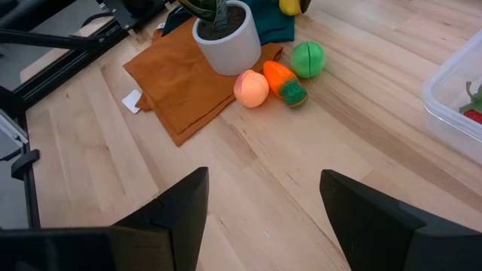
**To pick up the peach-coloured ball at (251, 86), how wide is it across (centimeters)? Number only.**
4.9

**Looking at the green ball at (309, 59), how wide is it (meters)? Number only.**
0.046

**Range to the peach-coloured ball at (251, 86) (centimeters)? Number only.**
33.6

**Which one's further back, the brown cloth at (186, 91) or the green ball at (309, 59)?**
brown cloth

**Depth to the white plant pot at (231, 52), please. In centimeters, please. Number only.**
36.8

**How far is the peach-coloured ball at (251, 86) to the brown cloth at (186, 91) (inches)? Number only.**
5.4

